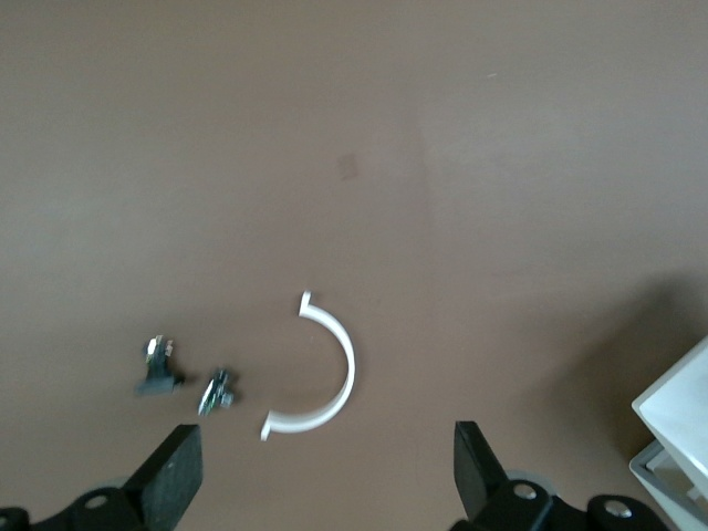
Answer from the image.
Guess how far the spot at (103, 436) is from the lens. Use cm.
56 centimeters.
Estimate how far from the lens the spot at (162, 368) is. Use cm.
54 centimeters.
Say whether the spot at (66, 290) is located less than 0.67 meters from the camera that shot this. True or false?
True.
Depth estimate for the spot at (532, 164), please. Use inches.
22 inches.
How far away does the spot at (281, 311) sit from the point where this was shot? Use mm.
552 millimeters.
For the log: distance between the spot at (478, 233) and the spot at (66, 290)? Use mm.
528 millimeters.
